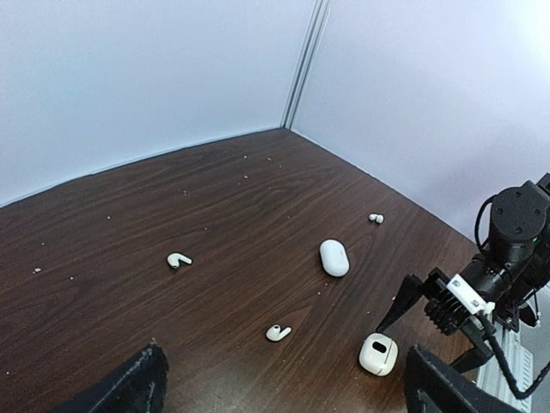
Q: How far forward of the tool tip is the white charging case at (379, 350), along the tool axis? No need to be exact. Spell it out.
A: one hundred forty-eight millimetres
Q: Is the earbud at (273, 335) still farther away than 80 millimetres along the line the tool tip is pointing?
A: yes
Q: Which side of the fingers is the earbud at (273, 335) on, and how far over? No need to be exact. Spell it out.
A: left: thirteen millimetres
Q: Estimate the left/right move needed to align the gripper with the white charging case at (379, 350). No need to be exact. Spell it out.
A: right: one hundred eleven millimetres
